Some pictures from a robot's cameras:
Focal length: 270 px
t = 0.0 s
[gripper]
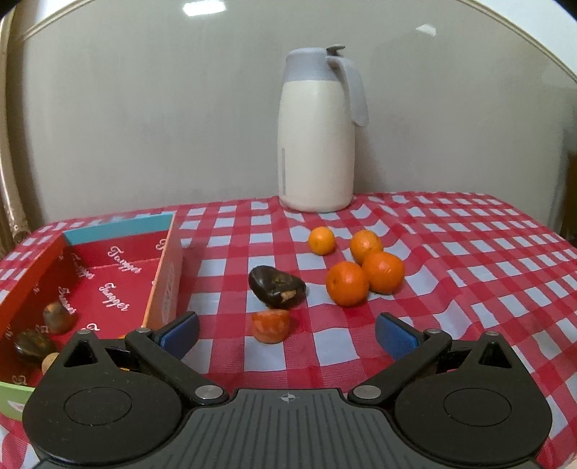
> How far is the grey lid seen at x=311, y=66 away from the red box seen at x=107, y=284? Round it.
40 cm.
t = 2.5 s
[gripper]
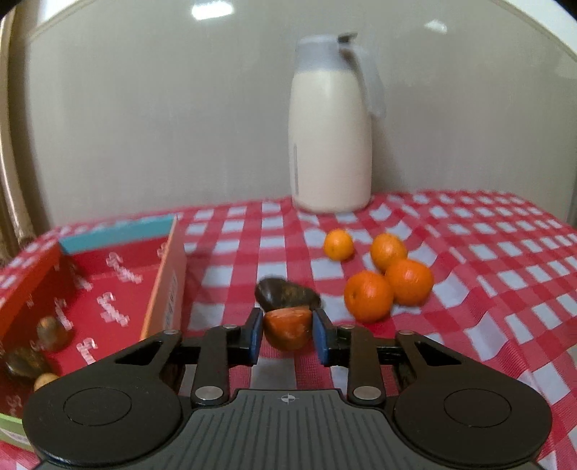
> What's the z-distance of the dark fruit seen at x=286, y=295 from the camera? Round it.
20 cm.
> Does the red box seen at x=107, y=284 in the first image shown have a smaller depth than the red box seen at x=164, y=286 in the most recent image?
Nope.
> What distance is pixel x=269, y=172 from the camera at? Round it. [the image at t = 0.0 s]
52 cm.
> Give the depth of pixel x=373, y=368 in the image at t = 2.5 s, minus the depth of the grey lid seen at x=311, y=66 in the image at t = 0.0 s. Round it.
-26 cm.
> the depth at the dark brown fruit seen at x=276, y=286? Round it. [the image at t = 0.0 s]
22 cm.
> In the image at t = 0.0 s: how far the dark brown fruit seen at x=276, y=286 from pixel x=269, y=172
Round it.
35 cm.
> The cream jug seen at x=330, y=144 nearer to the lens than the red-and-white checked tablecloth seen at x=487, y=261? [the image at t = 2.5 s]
Nope.
